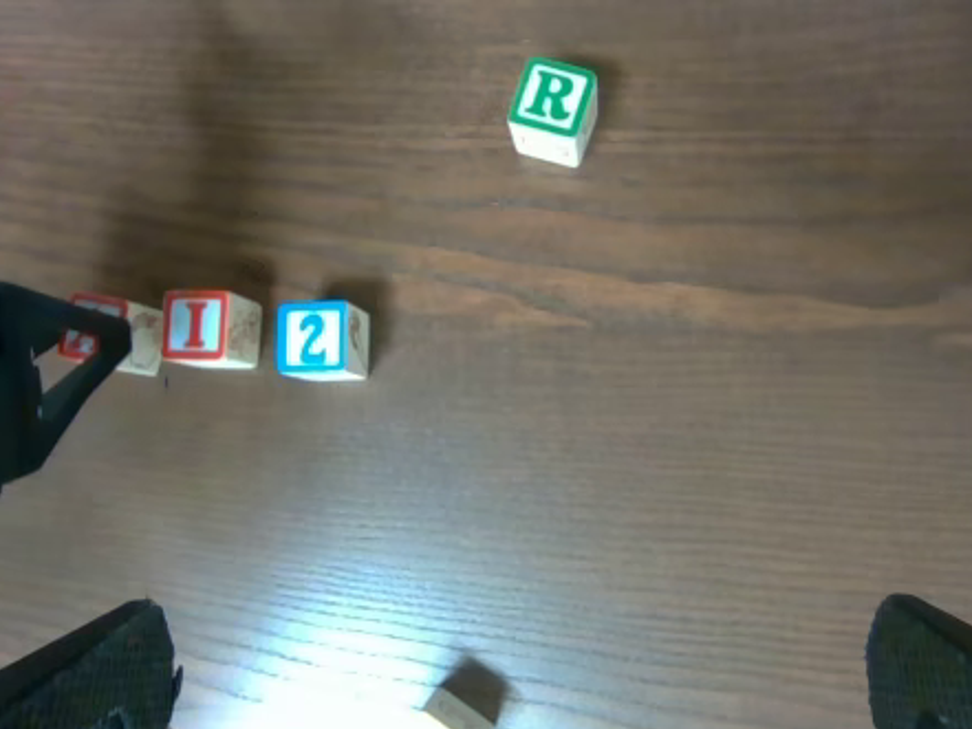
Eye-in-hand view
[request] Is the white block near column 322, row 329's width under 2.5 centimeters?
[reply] no
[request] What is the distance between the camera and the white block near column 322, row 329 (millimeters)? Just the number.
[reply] 292
